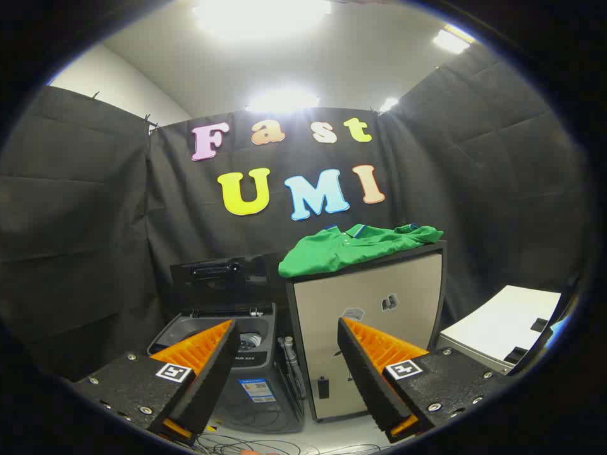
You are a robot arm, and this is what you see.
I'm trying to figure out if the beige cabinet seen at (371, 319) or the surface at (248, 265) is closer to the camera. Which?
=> beige cabinet seen at (371, 319)
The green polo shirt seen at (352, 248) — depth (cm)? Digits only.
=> 46.8
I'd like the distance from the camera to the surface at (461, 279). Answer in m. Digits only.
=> 0.864
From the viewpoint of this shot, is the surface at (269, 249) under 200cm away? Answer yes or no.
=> yes
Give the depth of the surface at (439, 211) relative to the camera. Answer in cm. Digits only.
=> 101.4
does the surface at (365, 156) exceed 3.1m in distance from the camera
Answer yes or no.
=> no
